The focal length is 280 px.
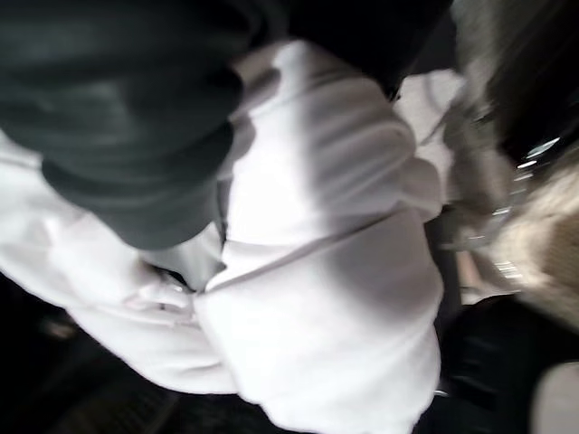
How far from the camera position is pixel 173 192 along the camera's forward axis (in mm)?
73

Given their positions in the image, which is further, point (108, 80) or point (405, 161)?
point (405, 161)

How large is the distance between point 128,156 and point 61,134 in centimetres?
1.2

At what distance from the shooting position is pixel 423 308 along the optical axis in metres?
0.094

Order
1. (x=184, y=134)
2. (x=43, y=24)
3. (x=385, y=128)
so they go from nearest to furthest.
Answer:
(x=43, y=24) < (x=184, y=134) < (x=385, y=128)

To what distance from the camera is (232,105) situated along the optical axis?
0.067 metres

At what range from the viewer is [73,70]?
48mm

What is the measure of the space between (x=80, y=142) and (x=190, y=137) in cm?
2.2

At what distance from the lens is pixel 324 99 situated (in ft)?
0.256

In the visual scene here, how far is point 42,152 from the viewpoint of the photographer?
2.46 inches

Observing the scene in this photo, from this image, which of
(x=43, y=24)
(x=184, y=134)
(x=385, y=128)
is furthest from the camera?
(x=385, y=128)

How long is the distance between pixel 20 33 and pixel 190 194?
4.2 cm

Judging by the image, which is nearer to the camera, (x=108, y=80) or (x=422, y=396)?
(x=108, y=80)

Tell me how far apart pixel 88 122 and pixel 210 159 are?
0.026m

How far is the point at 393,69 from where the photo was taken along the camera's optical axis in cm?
9.9

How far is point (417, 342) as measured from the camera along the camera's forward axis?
0.097 m

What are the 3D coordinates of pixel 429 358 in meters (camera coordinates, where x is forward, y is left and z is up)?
(0.105, -0.056, -0.047)

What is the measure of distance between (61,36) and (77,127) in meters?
0.017

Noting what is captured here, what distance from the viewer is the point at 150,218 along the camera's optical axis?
78 millimetres

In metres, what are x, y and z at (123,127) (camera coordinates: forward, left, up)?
(0.055, 0.030, 0.020)

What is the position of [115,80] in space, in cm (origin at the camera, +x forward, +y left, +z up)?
(4.9, 2.8, 2.6)

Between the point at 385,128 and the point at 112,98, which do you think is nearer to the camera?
the point at 112,98
